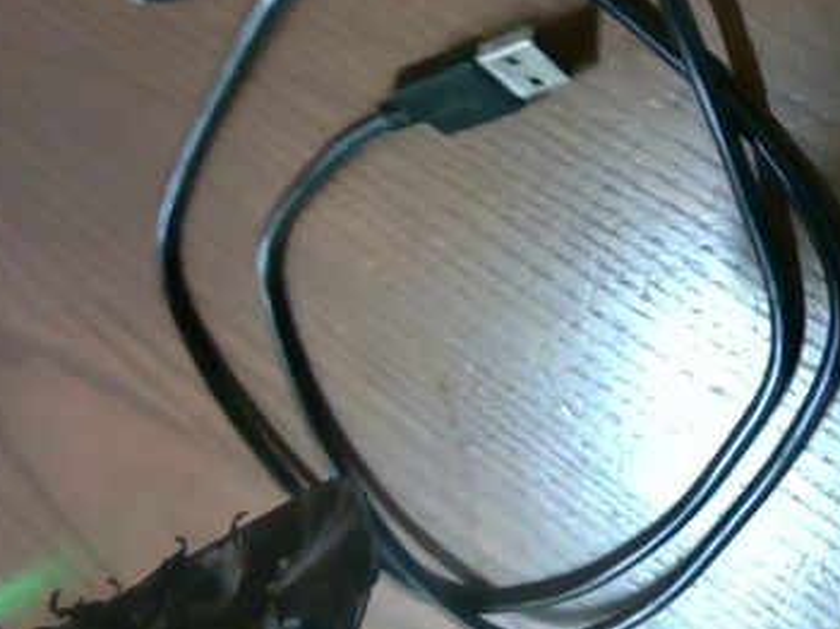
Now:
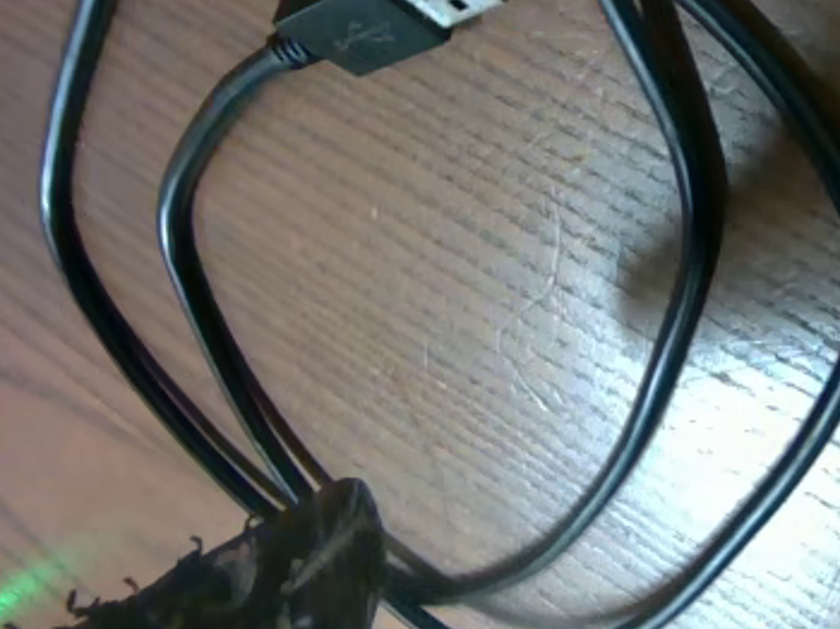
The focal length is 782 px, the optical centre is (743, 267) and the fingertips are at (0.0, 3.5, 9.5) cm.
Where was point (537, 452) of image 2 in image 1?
[558, 452]
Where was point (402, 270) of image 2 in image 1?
[458, 292]
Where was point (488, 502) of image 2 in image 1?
[510, 495]
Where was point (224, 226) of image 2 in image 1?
[310, 250]
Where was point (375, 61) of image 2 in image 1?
[461, 124]
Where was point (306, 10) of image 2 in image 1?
[418, 84]
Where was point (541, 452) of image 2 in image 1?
[561, 452]
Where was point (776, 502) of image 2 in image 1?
[759, 499]
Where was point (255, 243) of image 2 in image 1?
[334, 265]
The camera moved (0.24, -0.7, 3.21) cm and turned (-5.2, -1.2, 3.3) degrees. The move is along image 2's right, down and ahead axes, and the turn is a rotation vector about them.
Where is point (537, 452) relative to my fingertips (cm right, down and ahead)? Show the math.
Match in image 1: (558, 452)
Lens distortion: small
With the camera's turn undone = (558, 452) rotated by (5.2, 1.2, -3.3) degrees = (587, 387)
Parallax in y = 387 − 452 = -65 px
Pixels from centre = 387 − 267 = 120 px
Depth = (focal length × move down − pixels from centre × move ahead) / parallax = (782 × (-0.7) − 120 × 3.21) / (-65) = (-547.4 − 385.2) / (-65) = -932.6 / (-65) = 14.3 cm
Right of the camera = (x − centre x) × depth / focal length = (537 − 743) × 14.3 / 782 = -3.8 cm
Down from the camera = (y − centre y) × depth / focal length = (452 − 267) × 14.3 / 782 = 3.4 cm
From the fingertips = (right, down, depth) − fingertips = (-3.8, 3.4, 14.3) − (0.0, 3.5, 9.5) = (-3.8, -0.1, 4.8) cm
Would the fingertips close on that exact spot? no
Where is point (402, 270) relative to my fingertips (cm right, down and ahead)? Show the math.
Match in image 1: (458, 292)
Lens distortion: small
With the camera's turn undone = (458, 292) rotated by (5.2, 1.2, -3.3) degrees = (476, 237)
Parallax in x = 476 − 402 = 74 px
Pixels from centre = 476 − 743 = -267 px
Depth = (focal length × move right − pixels from centre × move ahead) / parallax = (782 × 0.24 − (-267) × 3.21) / 74 = (187.68 − (-857.07)) / 74 = 1044.75 / 74 = 14.1 cm
Right of the camera = (x − centre x) × depth / focal length = (402 − 743) × 14.1 / 782 = -6.1 cm
Down from the camera = (y − centre y) × depth / focal length = (270 − 267) × 14.1 / 782 = 0.1 cm
From the fingertips = (right, down, depth) − fingertips = (-6.1, 0.1, 14.1) − (0.0, 3.5, 9.5) = (-6.1, -3.4, 4.6) cm
Would the fingertips close on that exact spot? no
